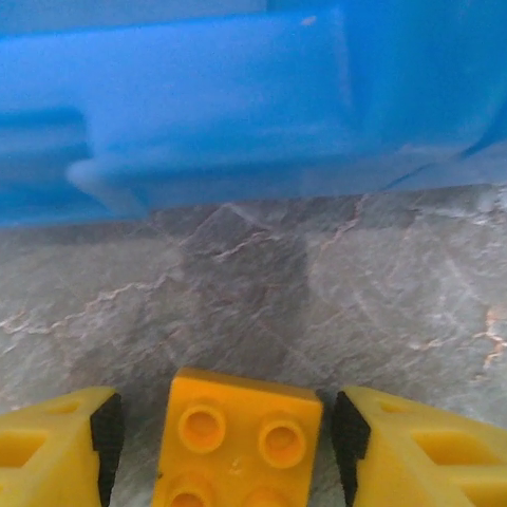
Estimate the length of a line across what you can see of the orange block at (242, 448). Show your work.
True size ≈ 3.0 cm
Opposite edges: (164, 436), (313, 460)
Size in the image = √((313 - 164)² + (460 - 436)²) = 151 px
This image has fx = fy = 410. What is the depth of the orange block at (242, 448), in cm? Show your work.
Depth = focal length · true size / size in the image = 410 · 3.0 / 151 = 8.1 cm
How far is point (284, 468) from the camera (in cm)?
8.2
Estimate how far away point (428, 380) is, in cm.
9.3
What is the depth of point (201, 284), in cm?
9.6
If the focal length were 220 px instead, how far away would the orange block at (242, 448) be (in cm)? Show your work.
Depth = focal length · true size / size in the image = 220 · 3.0 / 151 = 4.4 cm
